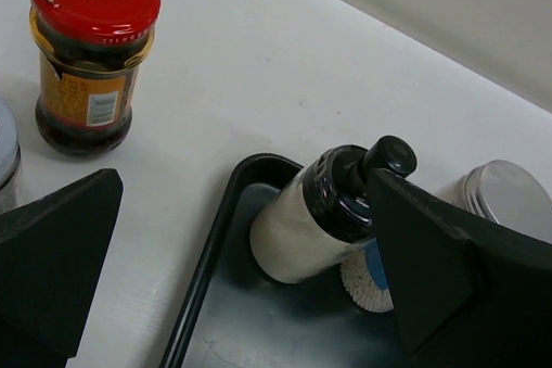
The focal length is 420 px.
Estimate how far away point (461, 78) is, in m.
0.575
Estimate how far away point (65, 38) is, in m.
0.210
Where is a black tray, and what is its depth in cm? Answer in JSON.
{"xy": [247, 329], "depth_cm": 28.9}
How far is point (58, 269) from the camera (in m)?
0.105
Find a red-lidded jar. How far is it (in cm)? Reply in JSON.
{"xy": [95, 3], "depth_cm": 21.3}
